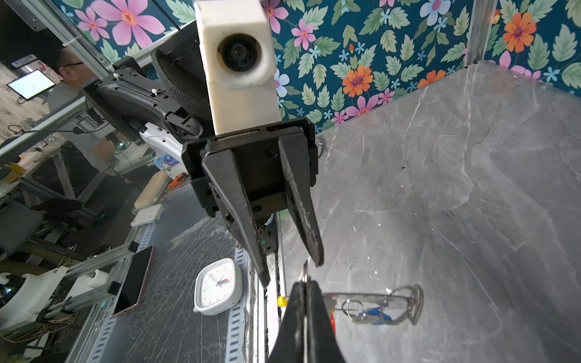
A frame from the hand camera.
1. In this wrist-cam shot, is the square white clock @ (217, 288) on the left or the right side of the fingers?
The answer is left.
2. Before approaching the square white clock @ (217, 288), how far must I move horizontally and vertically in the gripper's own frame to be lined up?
Move the gripper 17.9cm to the left and 30.4cm down.
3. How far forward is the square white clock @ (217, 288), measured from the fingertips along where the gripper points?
Around 22.2cm to go.
